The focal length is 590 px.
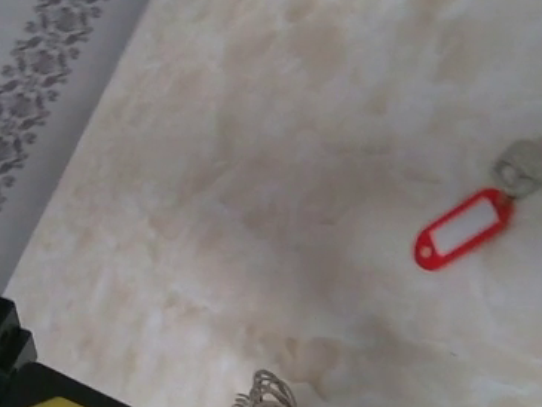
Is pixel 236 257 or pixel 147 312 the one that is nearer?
pixel 236 257

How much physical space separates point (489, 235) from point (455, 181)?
0.036 metres

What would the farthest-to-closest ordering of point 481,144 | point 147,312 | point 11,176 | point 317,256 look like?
point 11,176
point 147,312
point 317,256
point 481,144

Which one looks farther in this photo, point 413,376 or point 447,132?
point 447,132

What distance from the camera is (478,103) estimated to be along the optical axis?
0.911ft

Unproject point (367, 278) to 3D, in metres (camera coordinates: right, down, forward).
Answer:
(0.047, 0.037, 0.282)

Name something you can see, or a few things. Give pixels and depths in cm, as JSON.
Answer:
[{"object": "red-headed key", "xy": [468, 228], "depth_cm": 24.9}, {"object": "table", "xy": [398, 8], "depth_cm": 35.6}]

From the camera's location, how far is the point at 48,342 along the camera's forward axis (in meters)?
0.537

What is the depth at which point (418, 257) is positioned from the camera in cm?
26.4

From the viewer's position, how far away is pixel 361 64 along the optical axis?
360 millimetres

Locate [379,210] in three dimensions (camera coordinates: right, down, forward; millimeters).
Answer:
(55, 4, 296)

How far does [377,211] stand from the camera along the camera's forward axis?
0.971 feet

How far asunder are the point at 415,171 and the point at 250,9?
283mm

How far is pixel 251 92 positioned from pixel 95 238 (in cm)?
21.9

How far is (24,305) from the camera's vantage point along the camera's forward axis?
0.625 metres

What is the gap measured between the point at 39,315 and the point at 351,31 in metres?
0.410

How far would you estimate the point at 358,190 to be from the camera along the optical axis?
0.314 meters

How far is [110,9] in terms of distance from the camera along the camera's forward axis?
76.7 centimetres
